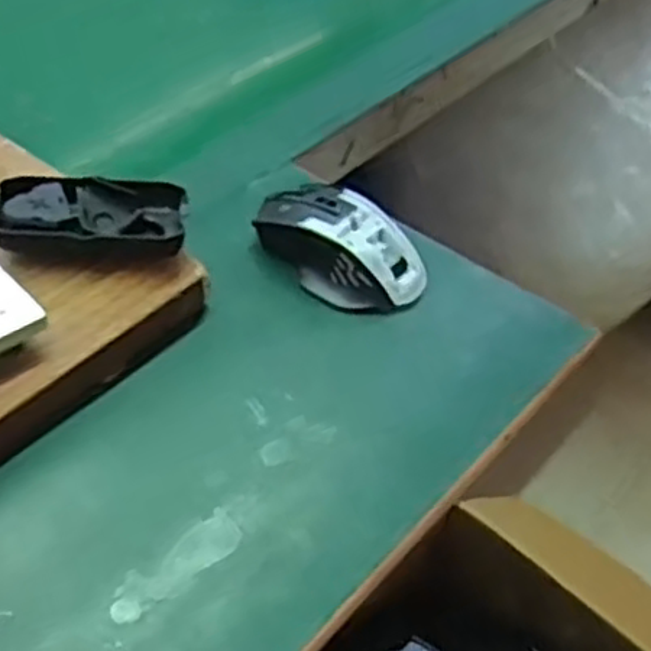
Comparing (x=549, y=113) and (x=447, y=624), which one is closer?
(x=447, y=624)

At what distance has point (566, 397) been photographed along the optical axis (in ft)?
4.689

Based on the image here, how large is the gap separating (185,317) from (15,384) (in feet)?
0.374

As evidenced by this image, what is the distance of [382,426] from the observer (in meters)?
0.502

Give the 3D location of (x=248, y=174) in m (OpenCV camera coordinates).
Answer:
(-0.054, -0.103, 0.640)

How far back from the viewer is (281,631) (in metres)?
0.413

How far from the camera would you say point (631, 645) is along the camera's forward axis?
821 mm

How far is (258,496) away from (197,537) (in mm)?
40

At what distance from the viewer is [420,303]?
579 millimetres

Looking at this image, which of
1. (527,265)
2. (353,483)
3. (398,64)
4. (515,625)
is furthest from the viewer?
(527,265)

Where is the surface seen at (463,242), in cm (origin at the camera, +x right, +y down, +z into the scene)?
(16.9, -10.1, 117.3)

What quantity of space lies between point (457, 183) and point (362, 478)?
0.710m

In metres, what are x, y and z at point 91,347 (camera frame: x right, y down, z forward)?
(-0.125, 0.012, 0.483)

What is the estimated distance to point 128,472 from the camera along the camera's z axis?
453mm

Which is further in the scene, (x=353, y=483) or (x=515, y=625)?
(x=515, y=625)

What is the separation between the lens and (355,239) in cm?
56.1

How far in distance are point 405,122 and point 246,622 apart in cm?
48.8

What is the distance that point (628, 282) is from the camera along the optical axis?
1191 mm

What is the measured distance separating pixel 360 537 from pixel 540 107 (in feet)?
2.420

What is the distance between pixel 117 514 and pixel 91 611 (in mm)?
51

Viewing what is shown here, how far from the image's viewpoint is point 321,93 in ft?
2.396

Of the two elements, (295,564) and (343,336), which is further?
(343,336)

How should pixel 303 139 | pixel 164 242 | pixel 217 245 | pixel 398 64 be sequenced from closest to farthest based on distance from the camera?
pixel 164 242 < pixel 217 245 < pixel 303 139 < pixel 398 64
